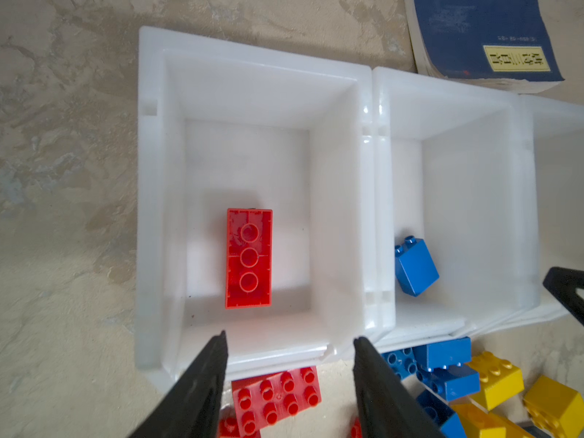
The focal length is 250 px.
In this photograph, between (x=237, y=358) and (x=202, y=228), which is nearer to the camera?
(x=237, y=358)

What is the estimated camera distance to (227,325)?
187 millimetres

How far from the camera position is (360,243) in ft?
0.460

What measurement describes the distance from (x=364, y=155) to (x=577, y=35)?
0.431 m

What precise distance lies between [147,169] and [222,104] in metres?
0.076

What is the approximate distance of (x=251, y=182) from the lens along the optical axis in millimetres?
198

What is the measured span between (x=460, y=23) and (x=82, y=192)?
0.372 meters

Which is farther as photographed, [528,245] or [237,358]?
[528,245]

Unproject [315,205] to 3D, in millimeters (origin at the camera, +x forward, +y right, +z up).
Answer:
(202, 19, 11)

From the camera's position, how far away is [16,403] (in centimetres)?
15.7

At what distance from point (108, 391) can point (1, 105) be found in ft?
0.627

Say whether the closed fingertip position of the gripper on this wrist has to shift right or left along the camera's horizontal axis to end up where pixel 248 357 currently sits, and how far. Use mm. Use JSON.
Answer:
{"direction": "left", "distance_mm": 26}

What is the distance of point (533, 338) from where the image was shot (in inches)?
11.30

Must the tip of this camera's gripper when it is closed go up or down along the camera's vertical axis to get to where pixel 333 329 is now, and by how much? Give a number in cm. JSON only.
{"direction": "down", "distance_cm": 2.2}

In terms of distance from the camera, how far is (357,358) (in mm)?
93

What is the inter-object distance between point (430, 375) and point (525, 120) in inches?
8.18

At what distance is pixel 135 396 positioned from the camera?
0.175 metres

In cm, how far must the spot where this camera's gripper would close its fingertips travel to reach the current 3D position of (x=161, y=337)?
6.0

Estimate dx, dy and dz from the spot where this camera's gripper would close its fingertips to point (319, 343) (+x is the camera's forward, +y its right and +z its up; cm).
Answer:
(7.0, 1.9, -2.9)

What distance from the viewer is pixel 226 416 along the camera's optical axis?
0.187m

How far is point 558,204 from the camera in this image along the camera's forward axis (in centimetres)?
24.5

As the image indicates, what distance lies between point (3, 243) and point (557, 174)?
0.460 metres

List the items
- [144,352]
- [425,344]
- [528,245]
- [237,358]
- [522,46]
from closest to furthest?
[144,352]
[237,358]
[528,245]
[425,344]
[522,46]

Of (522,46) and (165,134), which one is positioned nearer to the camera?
(165,134)

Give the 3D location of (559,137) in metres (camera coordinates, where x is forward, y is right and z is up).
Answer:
(0.242, 0.265, 0.076)

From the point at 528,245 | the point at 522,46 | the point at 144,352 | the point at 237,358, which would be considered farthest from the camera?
the point at 522,46

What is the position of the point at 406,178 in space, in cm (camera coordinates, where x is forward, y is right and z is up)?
(23.9, 11.1, 3.7)
